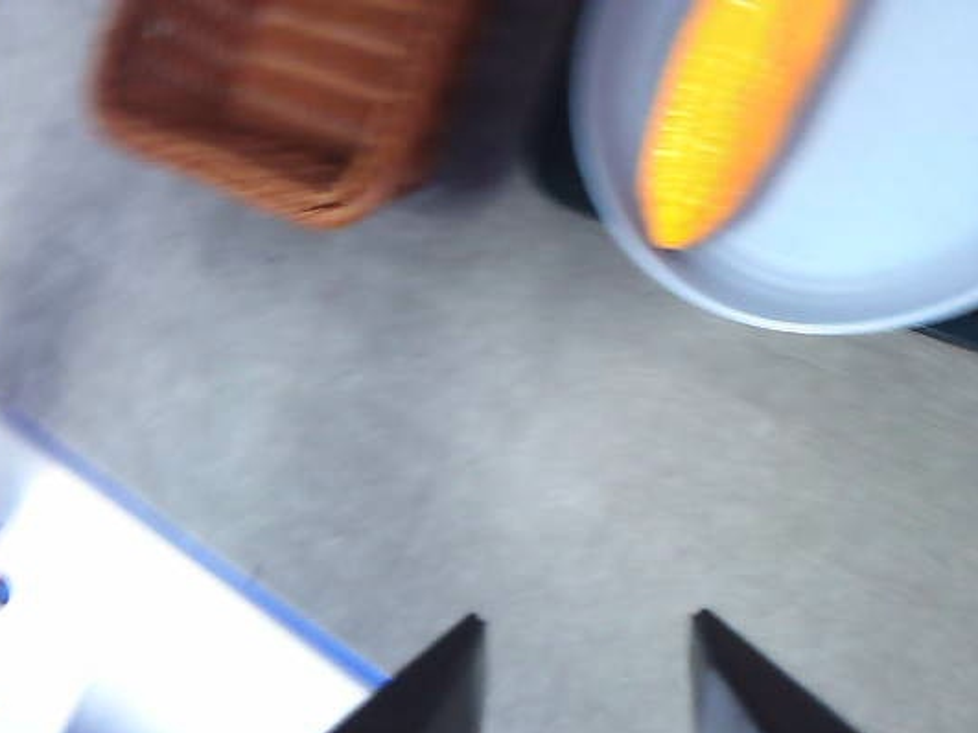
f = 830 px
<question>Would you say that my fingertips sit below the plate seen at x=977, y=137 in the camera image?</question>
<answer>Yes.</answer>
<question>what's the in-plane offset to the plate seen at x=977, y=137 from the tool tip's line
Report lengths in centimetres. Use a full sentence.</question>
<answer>To center the plate on the tool axis, the gripper moves 13 cm right and 7 cm up.</answer>
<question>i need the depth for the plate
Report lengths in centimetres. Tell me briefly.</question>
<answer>The plate appears at a camera distance of 28 cm.</answer>
